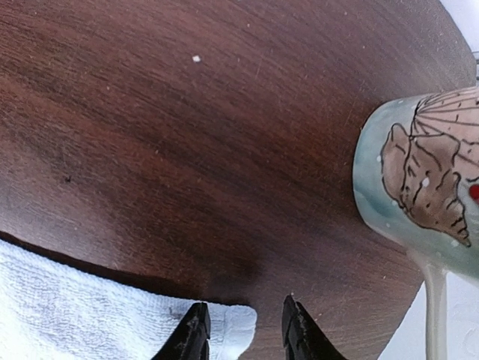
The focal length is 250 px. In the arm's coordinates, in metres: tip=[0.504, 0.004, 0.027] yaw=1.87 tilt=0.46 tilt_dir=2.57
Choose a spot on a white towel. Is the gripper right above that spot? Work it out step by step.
White towel: pixel (62, 313)
Spot straight below the gripper: (237, 300)
Gap right in the picture ≈ -0.078 m
Gap up in the picture ≈ 0.003 m
Picture right, in the arm's axes = (cos(yaw), sin(yaw)) = (cos(1.87), sin(1.87)) = (-0.295, 0.956)
Picture up, in the arm's axes = (-sin(yaw), cos(yaw)) = (-0.956, -0.295)
Move = gap right * picture right + gap up * picture up = -0.078 * (-0.295, 0.956) + 0.003 * (-0.956, -0.295) = (0.020, -0.075) m
Goal = tip + move = (0.504, 0.004) + (0.020, -0.075) = (0.524, -0.071) m
Length of the move = sqrt(0.020^2 + (-0.075)^2) = 0.078 m
Lined up (within 0.02 m)? 0.078 >= 0.02, so no
